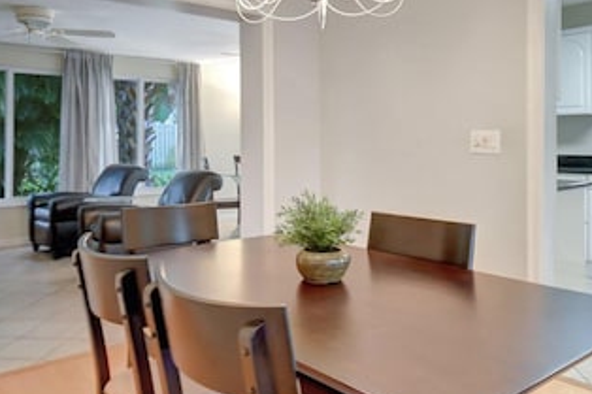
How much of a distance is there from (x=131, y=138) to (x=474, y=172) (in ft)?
18.7

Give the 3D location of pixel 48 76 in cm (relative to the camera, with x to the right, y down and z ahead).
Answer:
(-304, -150, 663)

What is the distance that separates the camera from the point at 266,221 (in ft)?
12.0

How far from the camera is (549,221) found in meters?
2.79

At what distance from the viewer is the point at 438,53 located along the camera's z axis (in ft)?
10.2

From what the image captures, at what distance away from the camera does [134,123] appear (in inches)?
301

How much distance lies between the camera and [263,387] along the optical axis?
97cm

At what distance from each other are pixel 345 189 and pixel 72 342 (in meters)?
1.90

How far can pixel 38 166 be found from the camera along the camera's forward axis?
6.71 metres

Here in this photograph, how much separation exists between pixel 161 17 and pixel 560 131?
411cm

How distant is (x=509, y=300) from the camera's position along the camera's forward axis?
150 centimetres

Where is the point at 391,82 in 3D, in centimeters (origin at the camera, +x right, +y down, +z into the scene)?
(59, -73, 337)

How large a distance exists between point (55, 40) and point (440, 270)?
225 inches

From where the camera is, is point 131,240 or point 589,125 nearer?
point 131,240

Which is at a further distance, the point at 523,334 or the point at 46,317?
the point at 46,317

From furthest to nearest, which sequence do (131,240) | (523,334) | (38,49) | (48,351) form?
(38,49) > (48,351) > (131,240) > (523,334)

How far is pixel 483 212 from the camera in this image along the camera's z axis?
9.78ft

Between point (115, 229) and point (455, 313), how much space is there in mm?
3666

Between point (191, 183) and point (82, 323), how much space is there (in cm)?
174

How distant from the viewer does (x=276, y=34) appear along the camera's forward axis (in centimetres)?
358

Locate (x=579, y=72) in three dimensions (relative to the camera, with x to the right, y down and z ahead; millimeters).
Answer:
(2600, -1152, 4947)

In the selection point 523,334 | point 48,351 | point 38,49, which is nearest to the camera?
point 523,334

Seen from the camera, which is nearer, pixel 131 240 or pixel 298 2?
pixel 131 240
